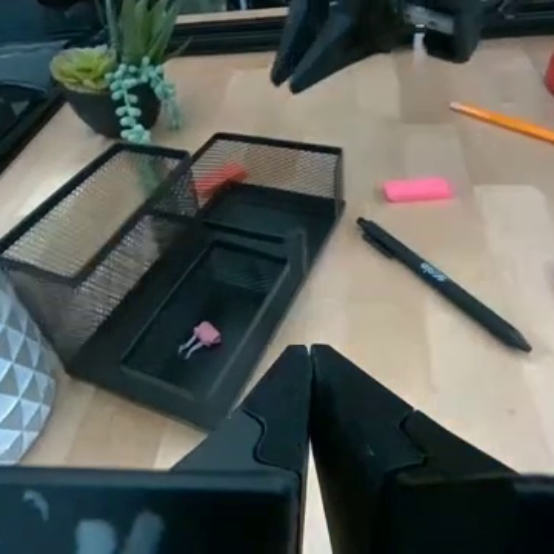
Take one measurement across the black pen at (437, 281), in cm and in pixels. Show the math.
True span ≈ 14.0 cm
Opposite edges: (357, 222), (530, 350)
Span in the image = √((530 − 357)² + (350 − 222)²) = 215 px
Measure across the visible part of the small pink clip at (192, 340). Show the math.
True span ≈ 2.4 cm
Opposite edges: (179, 348), (216, 329)
Span in the image = √((216 − 179)² + (348 − 329)²) = 42 px
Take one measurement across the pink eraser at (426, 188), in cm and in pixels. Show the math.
True span ≈ 4.9 cm
Opposite edges: (385, 192), (449, 186)
Span in the image = √((449 − 385)² + (192 − 186)²) = 64 px
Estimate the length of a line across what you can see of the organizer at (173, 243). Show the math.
True span ≈ 14.0 cm
Opposite edges: (66, 184), (286, 308)
Span in the image = √((286 − 66)² + (308 − 184)²) = 253 px
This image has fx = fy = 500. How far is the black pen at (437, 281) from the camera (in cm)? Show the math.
Distance = focal length × true span / span in the image = 500 × 14.0 / 215 = 32.6 cm
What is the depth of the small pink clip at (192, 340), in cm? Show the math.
Distance = focal length × true span / span in the image = 500 × 2.4 / 42 = 28.6 cm
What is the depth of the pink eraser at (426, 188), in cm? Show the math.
Distance = focal length × true span / span in the image = 500 × 4.9 / 64 = 38.3 cm
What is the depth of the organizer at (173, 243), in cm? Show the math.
Distance = focal length × true span / span in the image = 500 × 14.0 / 253 = 27.7 cm
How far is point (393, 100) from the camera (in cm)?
49.5
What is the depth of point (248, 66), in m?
0.600
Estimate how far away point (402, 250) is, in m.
0.329
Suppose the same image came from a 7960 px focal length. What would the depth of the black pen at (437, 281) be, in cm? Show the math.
Distance = focal length × true span / span in the image = 7960 × 14.0 / 215 = 518.3 cm
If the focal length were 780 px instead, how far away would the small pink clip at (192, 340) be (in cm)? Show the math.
Distance = focal length × true span / span in the image = 780 × 2.4 / 42 = 44.6 cm
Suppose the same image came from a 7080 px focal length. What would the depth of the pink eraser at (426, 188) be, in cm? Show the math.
Distance = focal length × true span / span in the image = 7080 × 4.9 / 64 = 542.1 cm
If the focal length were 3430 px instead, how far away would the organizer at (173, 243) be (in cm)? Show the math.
Distance = focal length × true span / span in the image = 3430 × 14.0 / 253 = 189.8 cm
